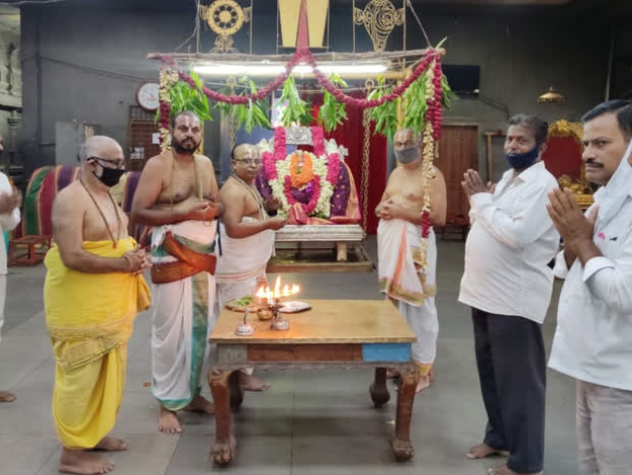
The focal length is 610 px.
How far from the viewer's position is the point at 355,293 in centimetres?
741

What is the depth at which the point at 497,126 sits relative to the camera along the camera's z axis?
12524 millimetres

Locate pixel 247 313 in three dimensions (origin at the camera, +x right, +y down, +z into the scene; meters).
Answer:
(-0.38, 0.42, 3.42)

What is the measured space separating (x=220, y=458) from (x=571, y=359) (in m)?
1.89

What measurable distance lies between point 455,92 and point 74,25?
24.8 feet

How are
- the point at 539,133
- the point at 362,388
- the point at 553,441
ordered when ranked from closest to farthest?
1. the point at 539,133
2. the point at 553,441
3. the point at 362,388

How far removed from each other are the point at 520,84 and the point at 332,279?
675cm

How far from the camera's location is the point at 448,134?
40.8 feet

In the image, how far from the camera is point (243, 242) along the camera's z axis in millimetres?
4253

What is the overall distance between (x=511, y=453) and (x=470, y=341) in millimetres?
2454

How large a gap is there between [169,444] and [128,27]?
33.1ft

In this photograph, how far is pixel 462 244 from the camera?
11.8m

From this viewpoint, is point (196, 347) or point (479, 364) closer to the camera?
point (479, 364)

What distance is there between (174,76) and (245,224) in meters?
1.29

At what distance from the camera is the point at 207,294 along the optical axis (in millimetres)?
3889

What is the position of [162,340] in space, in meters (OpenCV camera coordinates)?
(-0.96, 0.64, 3.81)

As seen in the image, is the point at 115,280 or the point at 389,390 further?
the point at 389,390

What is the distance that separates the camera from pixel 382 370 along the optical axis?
396 centimetres

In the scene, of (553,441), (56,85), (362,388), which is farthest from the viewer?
(56,85)

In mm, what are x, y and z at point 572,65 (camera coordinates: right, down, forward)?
(5176, -3465, 12370)

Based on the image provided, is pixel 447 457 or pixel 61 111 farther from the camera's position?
pixel 61 111

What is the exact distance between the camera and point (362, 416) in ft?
12.8

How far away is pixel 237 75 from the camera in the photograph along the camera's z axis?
224 inches
